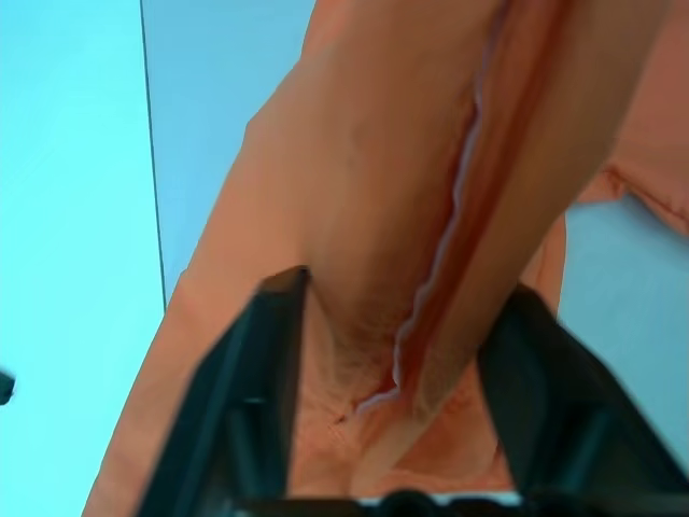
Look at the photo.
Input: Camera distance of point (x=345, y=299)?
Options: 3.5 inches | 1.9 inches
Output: 3.5 inches
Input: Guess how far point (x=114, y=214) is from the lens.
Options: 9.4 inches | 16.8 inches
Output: 9.4 inches
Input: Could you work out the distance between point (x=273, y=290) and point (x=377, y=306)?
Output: 0.8 inches
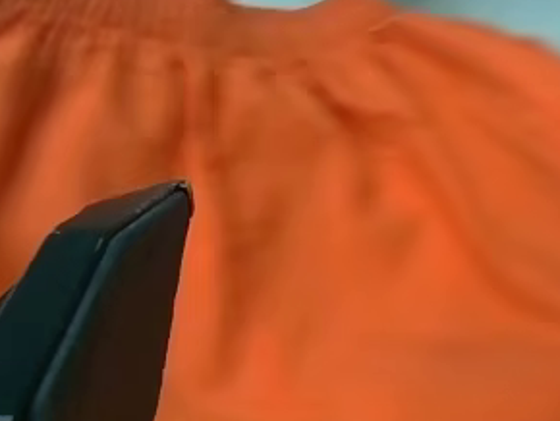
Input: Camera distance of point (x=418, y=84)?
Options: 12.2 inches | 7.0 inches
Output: 12.2 inches
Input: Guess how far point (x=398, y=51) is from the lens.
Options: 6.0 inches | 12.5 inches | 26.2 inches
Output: 12.5 inches
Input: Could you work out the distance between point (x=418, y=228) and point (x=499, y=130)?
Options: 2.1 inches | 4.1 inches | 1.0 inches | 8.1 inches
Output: 2.1 inches
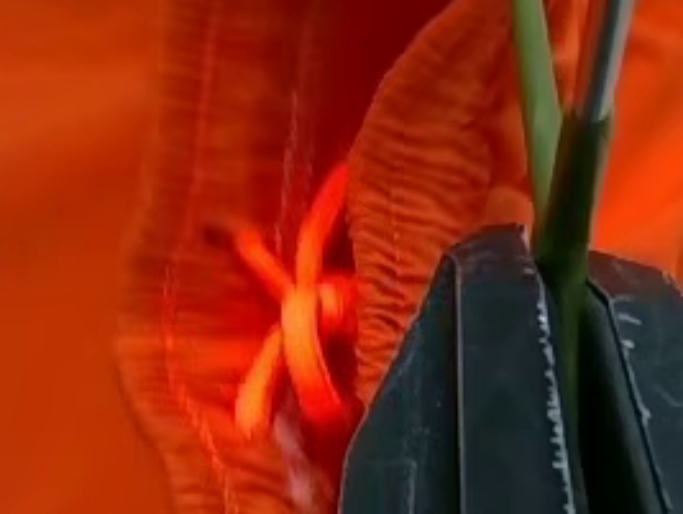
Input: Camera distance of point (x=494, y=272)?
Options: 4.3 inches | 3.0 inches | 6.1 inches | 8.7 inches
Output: 3.0 inches
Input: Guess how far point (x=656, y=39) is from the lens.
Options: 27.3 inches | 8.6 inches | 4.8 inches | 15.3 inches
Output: 8.6 inches
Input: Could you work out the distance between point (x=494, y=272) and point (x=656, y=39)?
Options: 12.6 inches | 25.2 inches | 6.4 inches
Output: 6.4 inches
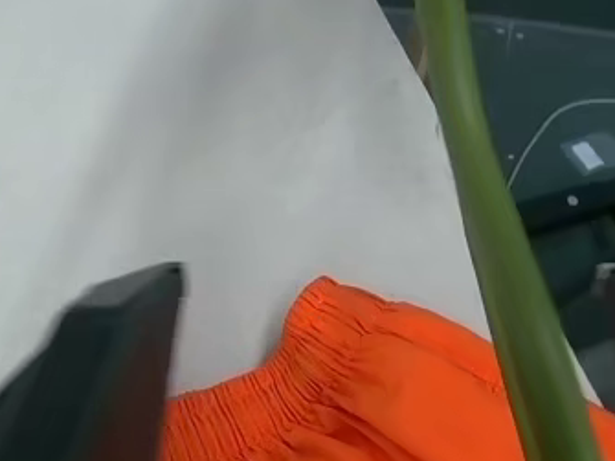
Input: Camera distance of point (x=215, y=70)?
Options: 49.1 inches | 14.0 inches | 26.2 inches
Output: 14.0 inches
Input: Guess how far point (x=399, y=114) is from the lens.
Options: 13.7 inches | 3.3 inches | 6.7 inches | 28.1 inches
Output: 13.7 inches
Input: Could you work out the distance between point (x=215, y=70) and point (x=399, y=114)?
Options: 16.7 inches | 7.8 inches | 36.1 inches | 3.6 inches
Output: 3.6 inches
